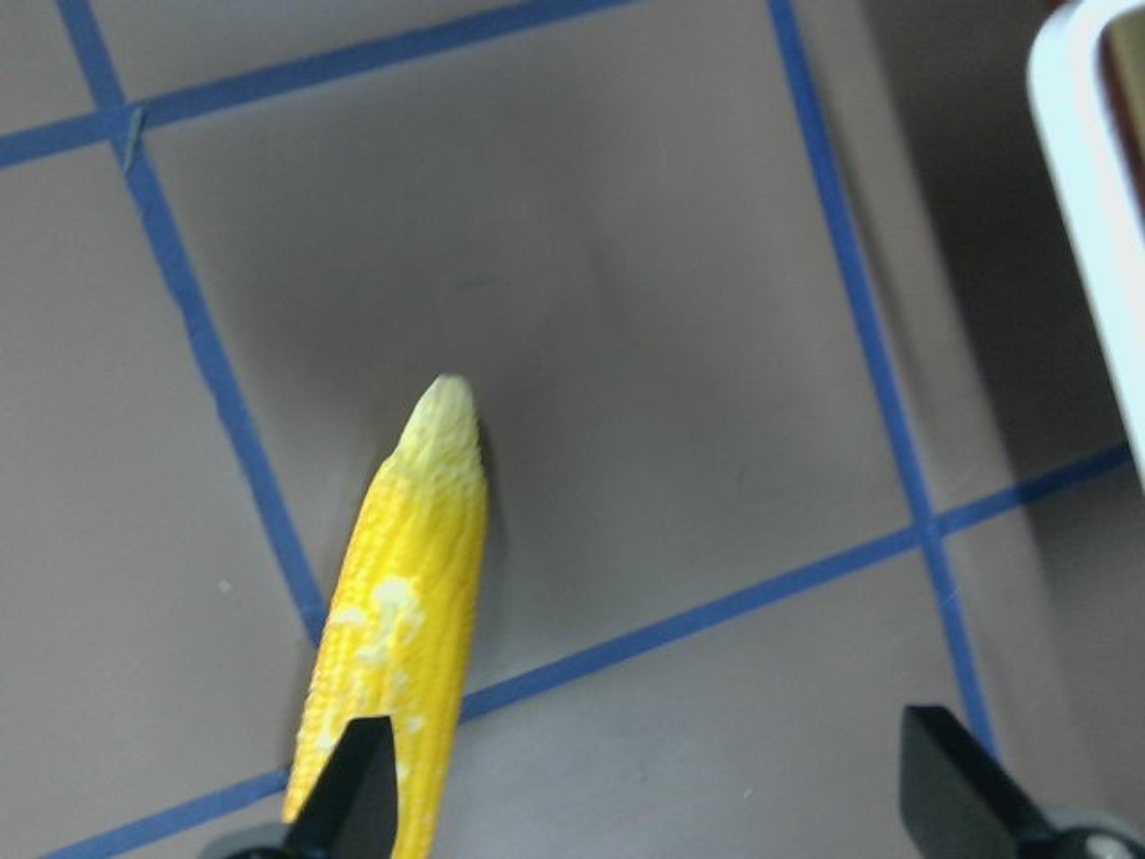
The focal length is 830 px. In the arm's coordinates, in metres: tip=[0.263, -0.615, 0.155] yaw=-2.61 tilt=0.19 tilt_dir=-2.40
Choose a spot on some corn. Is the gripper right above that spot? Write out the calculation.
Corn: pixel (403, 629)
Where the gripper would land: (535, 553)
Offset right in the picture ≈ -0.049 m
Offset up in the picture ≈ -0.012 m
Picture right, in the arm's axes = (cos(yaw), sin(yaw)) = (cos(-2.61), sin(-2.61)) = (-0.862, -0.507)
Picture up, in the arm's axes = (-sin(yaw), cos(yaw)) = (0.507, -0.862)
Move = offset right × picture right + offset up × picture up = -0.049 × (-0.862, -0.507) + (-0.012) × (0.507, -0.862) = (0.036, 0.035) m
Target = tip + move = (0.263, -0.615) + (0.036, 0.035) = (0.299, -0.580) m
Distance to move = √(0.036² + 0.035²) = 0.050 m
Lined up (within 0.02 m)? 0.050 ≥ 0.02, so no
